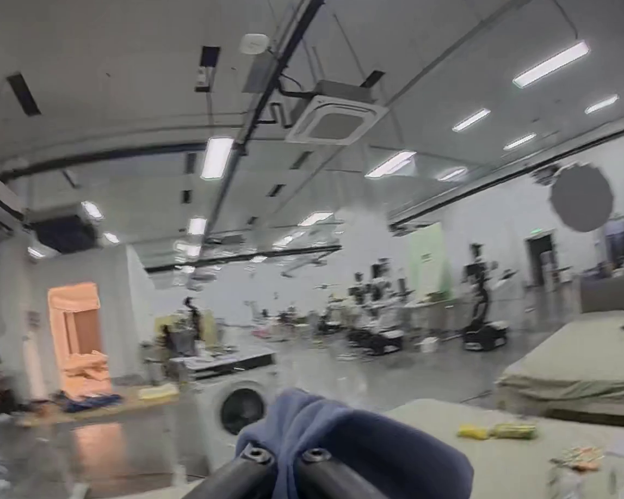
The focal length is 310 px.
Relative to the camera, the spot at pixel (x=134, y=278) sits at a depth of 6.2m.
Relative to the camera, the spot at pixel (x=449, y=104) sits at a depth of 6.9m.
Relative to the camera, the spot at pixel (x=245, y=91) sits at a depth of 5.5m.
Relative to the camera, the spot at pixel (x=280, y=134) sits at a depth of 7.5m.
Relative to the camera, the spot at pixel (x=418, y=57) sits at a depth of 5.3m.
Relative to the camera, the spot at pixel (x=42, y=272) sits at a depth of 5.0m.
The distance from the camera to the spot at pixel (x=31, y=225) is 3.9m.
